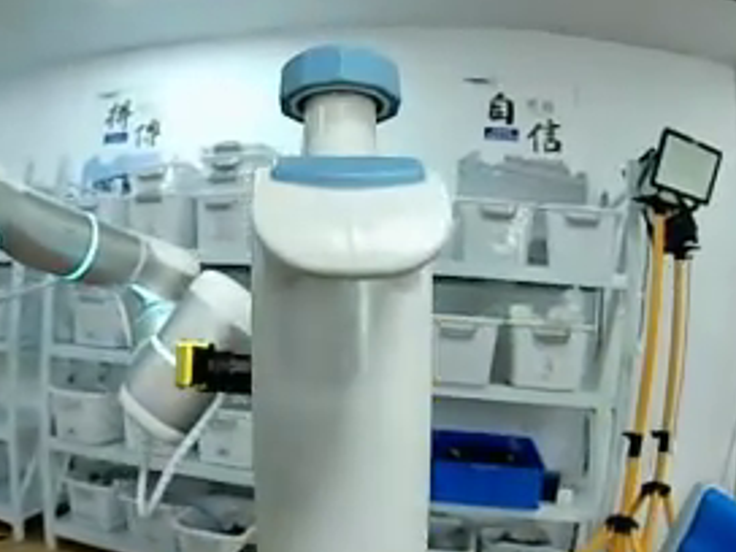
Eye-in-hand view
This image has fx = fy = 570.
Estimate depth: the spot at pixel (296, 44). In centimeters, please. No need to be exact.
~276 cm

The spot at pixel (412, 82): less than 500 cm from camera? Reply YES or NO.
YES

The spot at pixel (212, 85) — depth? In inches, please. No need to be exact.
~110 in

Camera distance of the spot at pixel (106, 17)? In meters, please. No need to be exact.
~2.56 m

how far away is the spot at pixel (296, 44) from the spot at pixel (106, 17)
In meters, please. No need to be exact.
~1.02 m

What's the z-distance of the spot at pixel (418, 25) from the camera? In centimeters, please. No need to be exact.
~268 cm

